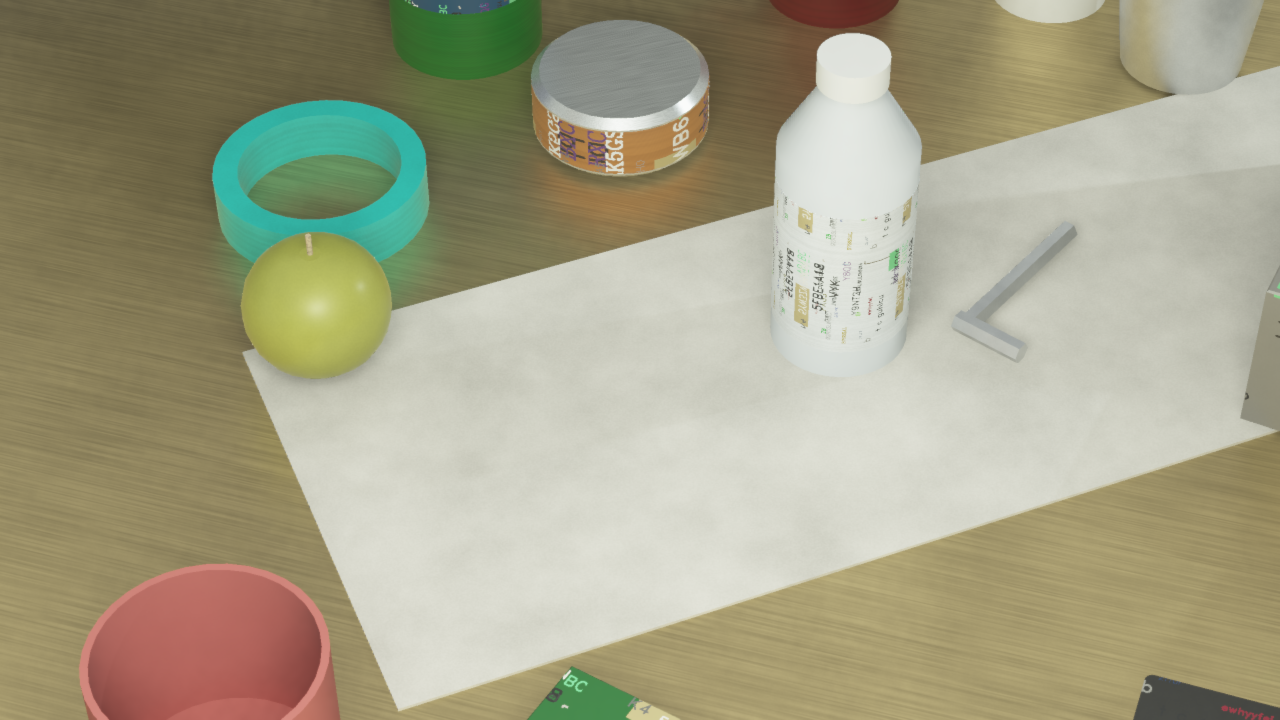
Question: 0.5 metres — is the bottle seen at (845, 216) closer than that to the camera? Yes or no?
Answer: no

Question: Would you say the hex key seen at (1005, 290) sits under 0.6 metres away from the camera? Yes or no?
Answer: no

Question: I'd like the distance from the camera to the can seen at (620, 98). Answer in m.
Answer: 1.25 metres

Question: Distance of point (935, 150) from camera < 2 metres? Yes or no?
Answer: yes

